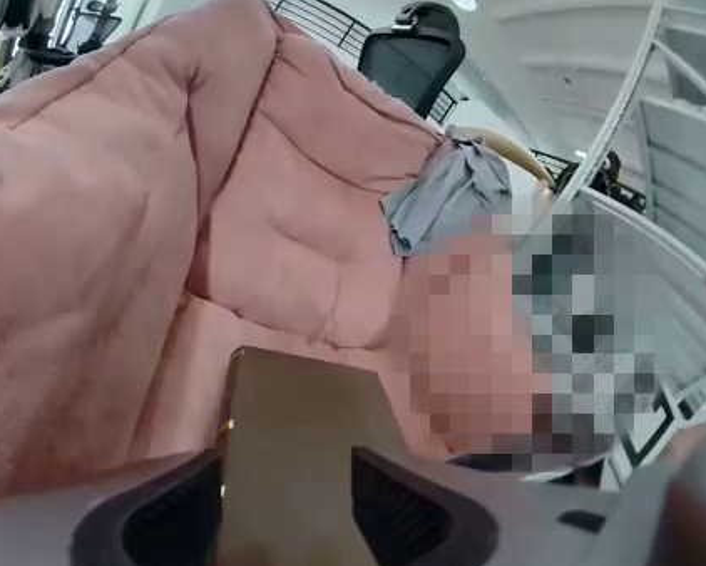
(1) Please report the distance between the lens and point [261, 201]. Tell me briefly.
Solution: Depth: 332 mm.
(2) Where along the depth axis is point [454, 293], counting from the camera? Tell me briefly.
Solution: 433 mm or so.
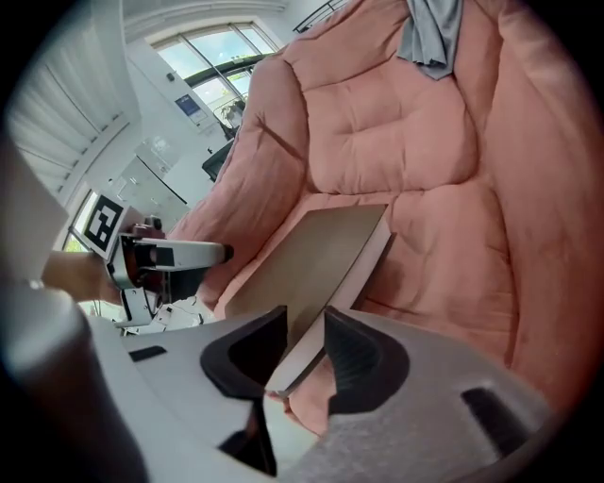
(3) Please report the distance between the lens and point [355, 202]. Tell me briefly.
Solution: Depth: 272 mm.
(4) Where along the depth axis is point [313, 205], counting from the camera? Tell me briefly.
Solution: 322 mm or so.
